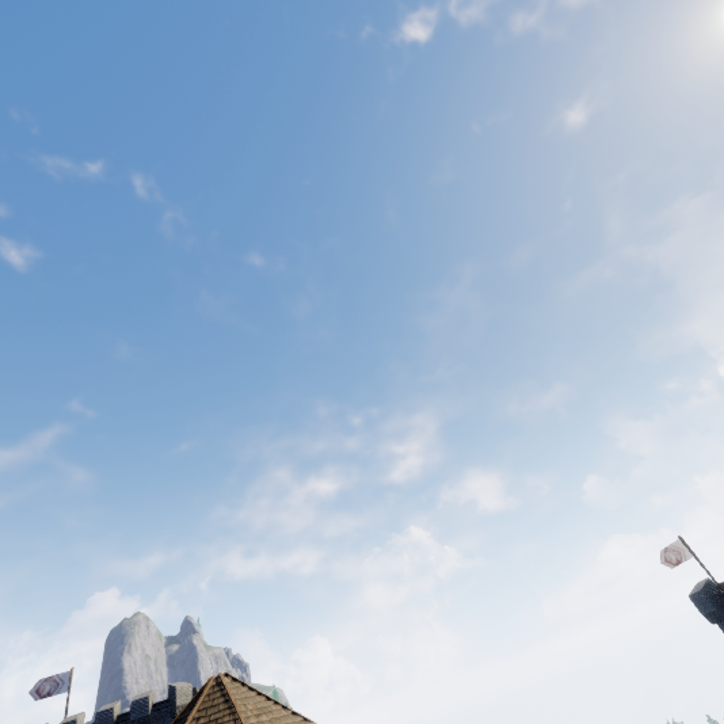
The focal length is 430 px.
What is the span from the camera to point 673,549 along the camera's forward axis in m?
36.5

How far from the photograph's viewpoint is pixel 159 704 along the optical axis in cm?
3249

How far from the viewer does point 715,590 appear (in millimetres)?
29292

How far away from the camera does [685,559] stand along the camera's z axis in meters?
35.6
